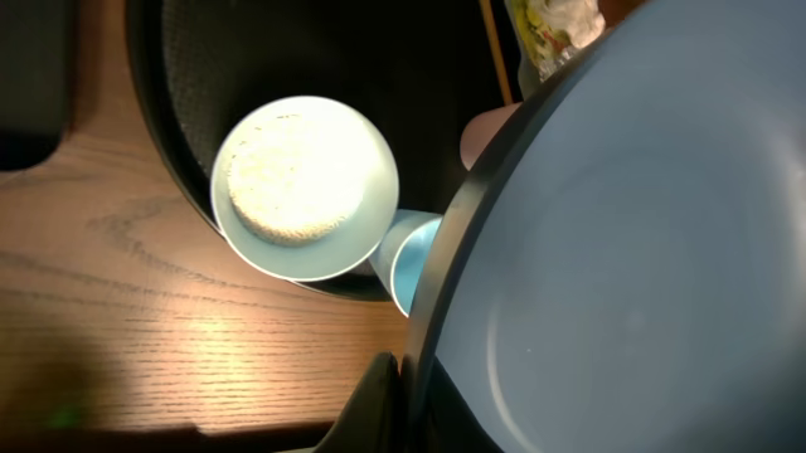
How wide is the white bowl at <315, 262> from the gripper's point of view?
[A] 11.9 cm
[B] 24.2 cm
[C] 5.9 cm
[A]

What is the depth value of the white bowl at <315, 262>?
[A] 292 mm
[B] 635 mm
[A]

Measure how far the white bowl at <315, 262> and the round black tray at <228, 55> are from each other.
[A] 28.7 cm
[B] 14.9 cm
[B]

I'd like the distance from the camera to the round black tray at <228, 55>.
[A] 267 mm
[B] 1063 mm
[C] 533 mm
[A]

